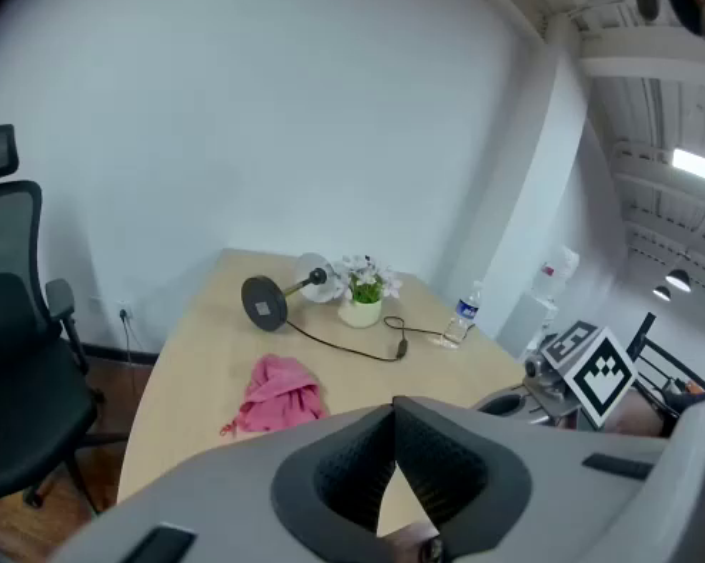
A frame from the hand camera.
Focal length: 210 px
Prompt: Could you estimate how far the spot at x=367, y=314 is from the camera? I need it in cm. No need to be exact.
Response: Roughly 62 cm.

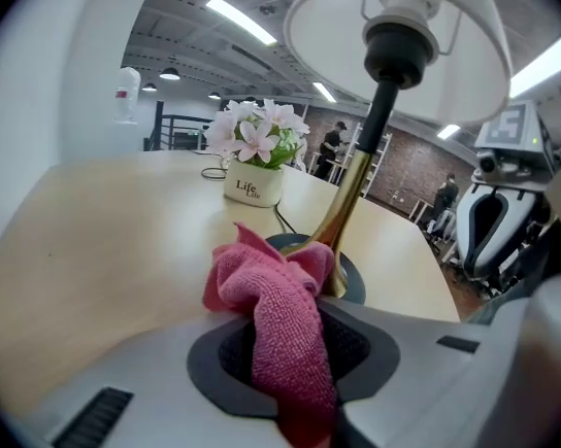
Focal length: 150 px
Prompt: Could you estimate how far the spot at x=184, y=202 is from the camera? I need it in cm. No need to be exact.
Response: Roughly 24 cm.

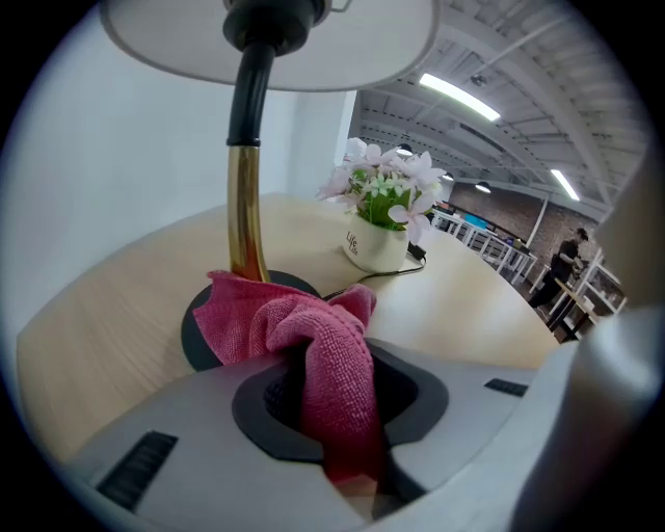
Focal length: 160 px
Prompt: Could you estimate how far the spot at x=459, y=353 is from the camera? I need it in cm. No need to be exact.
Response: Roughly 14 cm.

